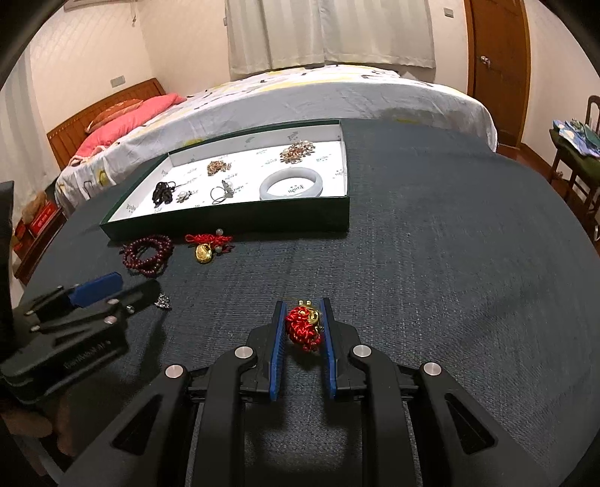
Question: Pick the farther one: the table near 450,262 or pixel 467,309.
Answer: table near 450,262

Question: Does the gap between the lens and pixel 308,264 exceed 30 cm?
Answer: No.

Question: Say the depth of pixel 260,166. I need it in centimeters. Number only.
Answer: 29.9

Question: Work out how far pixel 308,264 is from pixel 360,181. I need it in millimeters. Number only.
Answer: 126

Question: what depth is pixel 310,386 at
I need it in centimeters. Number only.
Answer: 11.5

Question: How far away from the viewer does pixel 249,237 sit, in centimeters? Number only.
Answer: 20.5

